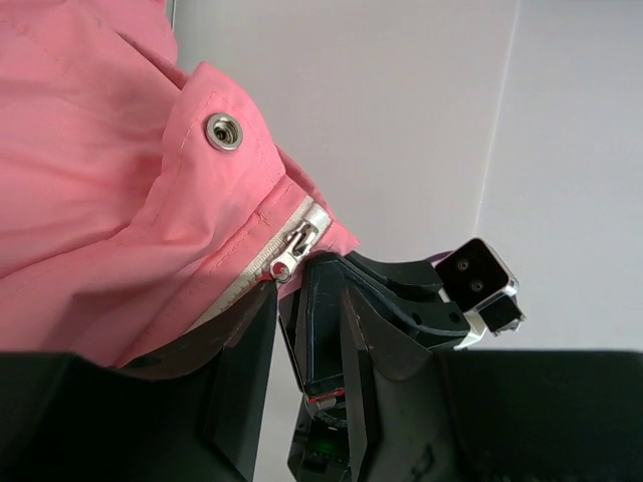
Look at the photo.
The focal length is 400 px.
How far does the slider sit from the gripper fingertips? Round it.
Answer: Roughly 2 centimetres
